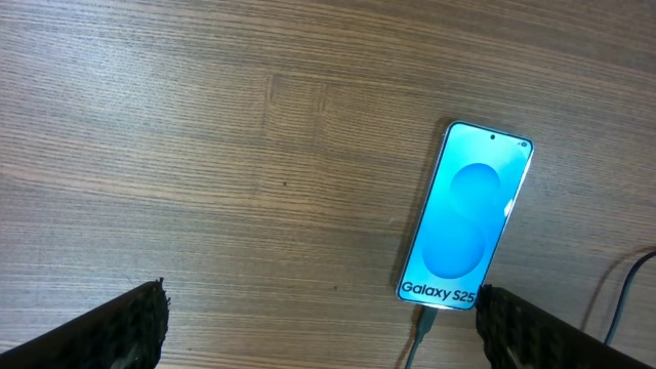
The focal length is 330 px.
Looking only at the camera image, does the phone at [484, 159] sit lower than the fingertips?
No.

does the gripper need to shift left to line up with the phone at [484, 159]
No.

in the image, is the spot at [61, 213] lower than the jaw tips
No.

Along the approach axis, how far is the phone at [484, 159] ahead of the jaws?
0.157 metres.

